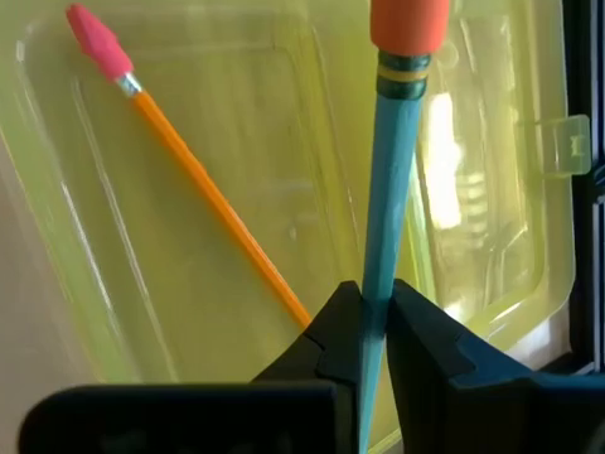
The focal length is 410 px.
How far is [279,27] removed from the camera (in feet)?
0.615

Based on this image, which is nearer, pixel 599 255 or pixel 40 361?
pixel 40 361

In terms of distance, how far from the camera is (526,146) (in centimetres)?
26.2

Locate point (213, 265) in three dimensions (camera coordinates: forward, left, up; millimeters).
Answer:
(192, 40, -18)

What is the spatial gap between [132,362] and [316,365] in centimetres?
14.9

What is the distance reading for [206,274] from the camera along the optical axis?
0.628 feet

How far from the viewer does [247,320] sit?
20.3 centimetres

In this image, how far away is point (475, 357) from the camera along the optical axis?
63mm

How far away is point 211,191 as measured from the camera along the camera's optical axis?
18.0 centimetres

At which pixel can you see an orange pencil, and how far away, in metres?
(208, 189), 0.179 metres

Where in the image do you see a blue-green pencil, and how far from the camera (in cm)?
[390,189], 7.9 cm

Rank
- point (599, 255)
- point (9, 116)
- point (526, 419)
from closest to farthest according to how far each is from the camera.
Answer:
1. point (526, 419)
2. point (9, 116)
3. point (599, 255)

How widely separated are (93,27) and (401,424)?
0.157 metres

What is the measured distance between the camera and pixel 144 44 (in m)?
0.168

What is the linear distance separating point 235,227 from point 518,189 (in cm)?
19.5

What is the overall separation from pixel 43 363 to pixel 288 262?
10.9cm

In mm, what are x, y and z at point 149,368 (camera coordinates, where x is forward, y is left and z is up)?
(188, 68, -63)

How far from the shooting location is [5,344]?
0.542 feet

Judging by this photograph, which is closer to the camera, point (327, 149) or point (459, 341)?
point (459, 341)
